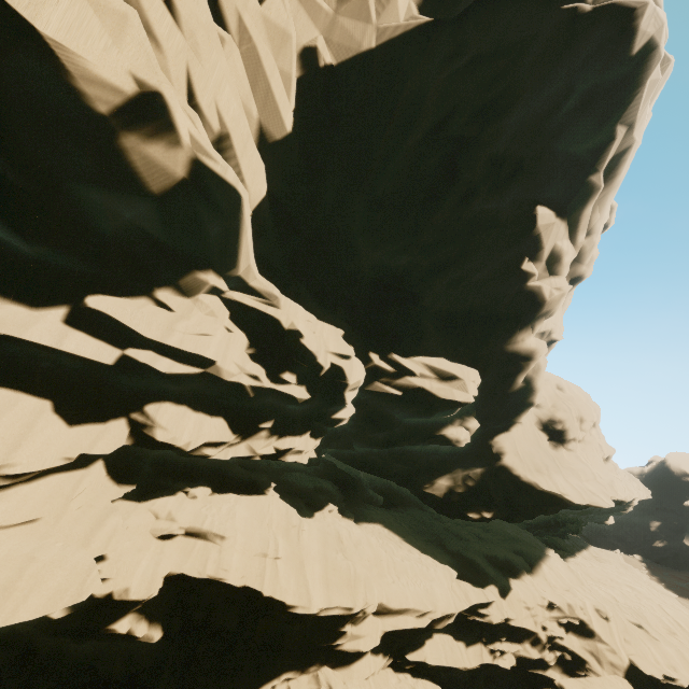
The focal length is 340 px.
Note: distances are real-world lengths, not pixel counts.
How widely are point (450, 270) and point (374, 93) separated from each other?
381 inches

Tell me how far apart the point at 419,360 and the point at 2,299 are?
1648cm

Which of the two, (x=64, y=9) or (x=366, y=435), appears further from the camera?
(x=366, y=435)

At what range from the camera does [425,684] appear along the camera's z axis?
15227 mm

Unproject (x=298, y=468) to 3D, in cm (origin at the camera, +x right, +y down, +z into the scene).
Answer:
(-307, 835, 2314)

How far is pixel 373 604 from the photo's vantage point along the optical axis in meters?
13.5

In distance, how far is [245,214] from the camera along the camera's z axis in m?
9.45

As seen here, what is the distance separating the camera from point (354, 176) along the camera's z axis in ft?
55.8

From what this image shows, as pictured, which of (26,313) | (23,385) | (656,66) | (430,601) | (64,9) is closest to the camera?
(64,9)

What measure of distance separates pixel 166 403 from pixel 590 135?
79.7 ft

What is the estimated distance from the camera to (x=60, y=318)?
8320mm

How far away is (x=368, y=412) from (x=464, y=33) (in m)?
19.1

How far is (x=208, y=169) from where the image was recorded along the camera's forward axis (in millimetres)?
8039

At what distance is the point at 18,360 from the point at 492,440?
25.4m

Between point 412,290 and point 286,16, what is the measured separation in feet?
44.4

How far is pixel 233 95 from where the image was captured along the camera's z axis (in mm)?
9500

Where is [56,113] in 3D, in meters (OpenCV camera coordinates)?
(-4.92, -3.95, 5.89)

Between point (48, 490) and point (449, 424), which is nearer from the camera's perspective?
point (48, 490)

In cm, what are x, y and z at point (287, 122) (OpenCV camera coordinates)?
(-207, -814, 1261)

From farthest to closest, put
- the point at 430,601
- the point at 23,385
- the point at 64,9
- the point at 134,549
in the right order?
the point at 430,601, the point at 134,549, the point at 23,385, the point at 64,9

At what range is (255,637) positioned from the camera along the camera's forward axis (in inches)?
487

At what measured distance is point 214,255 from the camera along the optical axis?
10719 mm

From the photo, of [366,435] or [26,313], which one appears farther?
[366,435]
